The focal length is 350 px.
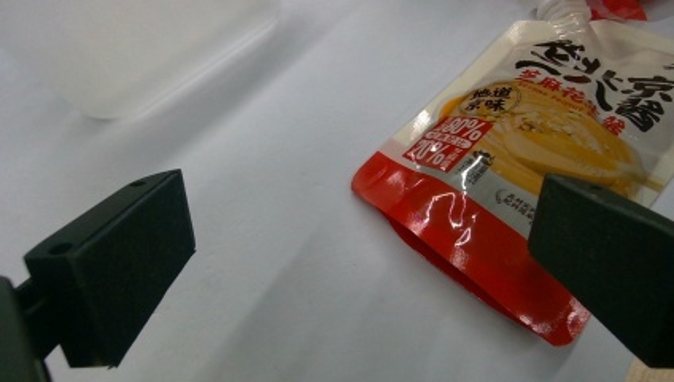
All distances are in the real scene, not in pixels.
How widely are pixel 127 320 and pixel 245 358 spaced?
2.46 inches

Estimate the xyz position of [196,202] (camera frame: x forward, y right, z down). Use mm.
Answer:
(152, -62, 5)

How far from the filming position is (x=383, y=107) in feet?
0.55

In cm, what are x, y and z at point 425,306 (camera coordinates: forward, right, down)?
(12.2, 3.1, 4.1)

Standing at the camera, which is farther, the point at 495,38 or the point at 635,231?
the point at 495,38

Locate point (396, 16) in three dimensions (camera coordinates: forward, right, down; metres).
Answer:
(0.202, 0.035, -0.102)

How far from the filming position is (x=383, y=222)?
0.14 meters

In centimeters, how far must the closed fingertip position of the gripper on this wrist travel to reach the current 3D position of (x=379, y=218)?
3.1

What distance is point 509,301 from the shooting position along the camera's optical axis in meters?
0.11

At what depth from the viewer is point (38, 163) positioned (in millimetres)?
172

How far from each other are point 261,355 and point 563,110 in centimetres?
14.5

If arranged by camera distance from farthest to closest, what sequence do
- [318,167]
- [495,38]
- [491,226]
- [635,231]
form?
[495,38], [318,167], [491,226], [635,231]

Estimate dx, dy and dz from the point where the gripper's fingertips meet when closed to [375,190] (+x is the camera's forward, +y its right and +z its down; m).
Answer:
(0.022, 0.005, -0.002)

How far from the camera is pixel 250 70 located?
0.19m

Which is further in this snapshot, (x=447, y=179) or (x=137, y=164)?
(x=137, y=164)

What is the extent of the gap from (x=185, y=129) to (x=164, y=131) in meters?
0.01

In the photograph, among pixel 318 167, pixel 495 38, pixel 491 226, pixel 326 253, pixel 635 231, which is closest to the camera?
pixel 635 231

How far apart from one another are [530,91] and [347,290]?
0.11 m

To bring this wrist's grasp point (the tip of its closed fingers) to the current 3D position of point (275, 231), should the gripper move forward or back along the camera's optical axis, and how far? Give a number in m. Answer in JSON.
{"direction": "forward", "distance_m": 0.030}

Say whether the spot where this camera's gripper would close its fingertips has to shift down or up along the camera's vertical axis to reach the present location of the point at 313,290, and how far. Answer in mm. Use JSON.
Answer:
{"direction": "down", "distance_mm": 35}

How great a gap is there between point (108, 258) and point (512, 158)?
12.3cm

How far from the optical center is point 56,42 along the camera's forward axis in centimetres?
14.0

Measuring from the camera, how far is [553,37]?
0.16m

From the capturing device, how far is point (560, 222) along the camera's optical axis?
7.7cm

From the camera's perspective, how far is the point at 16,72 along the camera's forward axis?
0.21 m

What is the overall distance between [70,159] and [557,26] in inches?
9.83

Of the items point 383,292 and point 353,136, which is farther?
point 353,136
